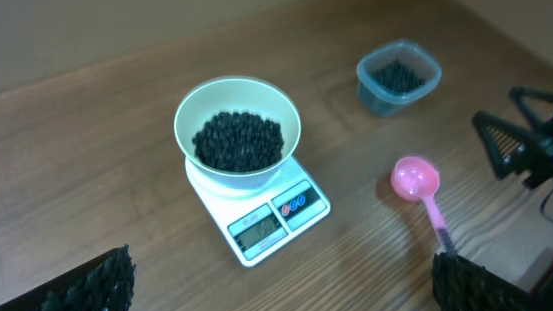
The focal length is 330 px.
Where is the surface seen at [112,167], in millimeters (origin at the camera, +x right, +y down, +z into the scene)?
(-244, 18, 493)

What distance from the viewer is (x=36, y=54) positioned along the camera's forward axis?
537 mm

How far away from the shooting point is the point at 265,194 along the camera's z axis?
1.532 feet

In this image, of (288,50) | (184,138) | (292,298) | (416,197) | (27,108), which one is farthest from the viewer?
(288,50)

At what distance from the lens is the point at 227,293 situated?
1.356 ft

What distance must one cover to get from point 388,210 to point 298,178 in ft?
0.495

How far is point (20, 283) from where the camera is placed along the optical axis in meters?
0.400

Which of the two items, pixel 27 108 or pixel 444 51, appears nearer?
pixel 27 108

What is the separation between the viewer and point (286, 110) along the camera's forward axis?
1.542 feet

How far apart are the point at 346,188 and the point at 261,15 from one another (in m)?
0.449

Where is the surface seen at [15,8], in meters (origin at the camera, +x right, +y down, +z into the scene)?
(-0.371, -0.210, 0.475)

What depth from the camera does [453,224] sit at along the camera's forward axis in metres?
0.495

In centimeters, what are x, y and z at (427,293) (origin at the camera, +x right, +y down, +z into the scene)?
(20.8, 19.0, 43.5)

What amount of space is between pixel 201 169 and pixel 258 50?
1.182 ft

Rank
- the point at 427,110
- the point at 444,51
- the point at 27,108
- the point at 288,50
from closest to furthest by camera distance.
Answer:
the point at 27,108, the point at 427,110, the point at 288,50, the point at 444,51

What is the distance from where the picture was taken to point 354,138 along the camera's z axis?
568 millimetres

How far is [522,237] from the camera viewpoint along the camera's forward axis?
1.623 ft

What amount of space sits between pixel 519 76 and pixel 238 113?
26.09 inches

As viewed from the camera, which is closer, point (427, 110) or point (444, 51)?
point (427, 110)

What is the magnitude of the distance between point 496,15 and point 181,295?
3.189ft

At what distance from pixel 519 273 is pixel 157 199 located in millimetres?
543

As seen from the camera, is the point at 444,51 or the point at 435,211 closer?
the point at 435,211

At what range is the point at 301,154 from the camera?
0.538 m
